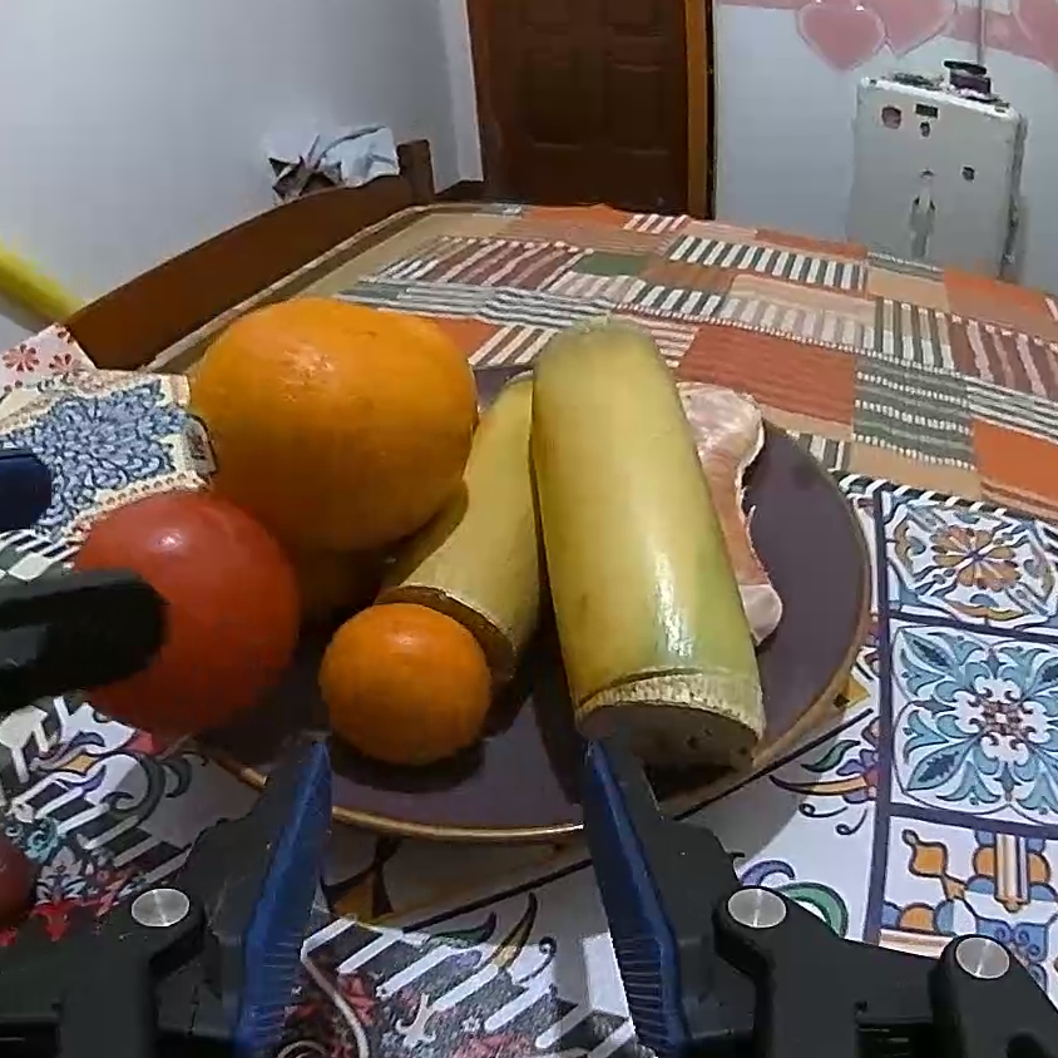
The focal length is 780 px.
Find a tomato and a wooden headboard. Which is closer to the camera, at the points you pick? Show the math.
Tomato: at (225, 583), depth ≈ 13.5 cm
Wooden headboard: at (211, 277), depth ≈ 91.3 cm
Comparison: 13.5 < 91.3
Closer: tomato
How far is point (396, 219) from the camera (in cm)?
124.2
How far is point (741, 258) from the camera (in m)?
0.981
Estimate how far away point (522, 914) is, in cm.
14.4
